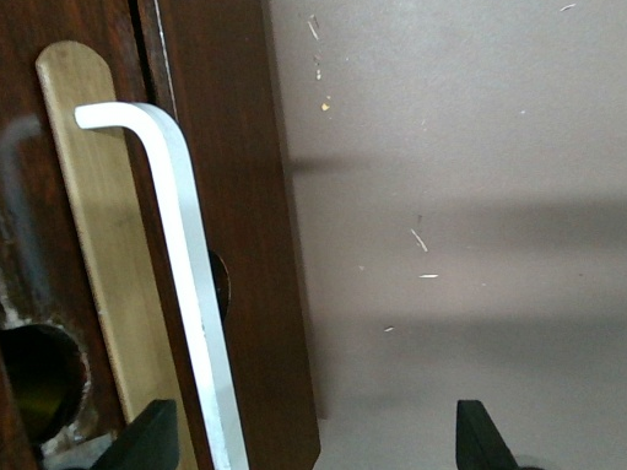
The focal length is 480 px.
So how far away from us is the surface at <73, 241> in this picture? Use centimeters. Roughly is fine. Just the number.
16
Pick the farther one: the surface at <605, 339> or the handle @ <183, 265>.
surface at <605, 339>
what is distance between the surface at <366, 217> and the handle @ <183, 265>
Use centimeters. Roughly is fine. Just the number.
16
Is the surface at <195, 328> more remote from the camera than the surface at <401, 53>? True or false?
false
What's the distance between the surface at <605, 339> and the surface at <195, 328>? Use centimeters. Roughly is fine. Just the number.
24
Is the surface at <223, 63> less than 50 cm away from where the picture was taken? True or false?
true
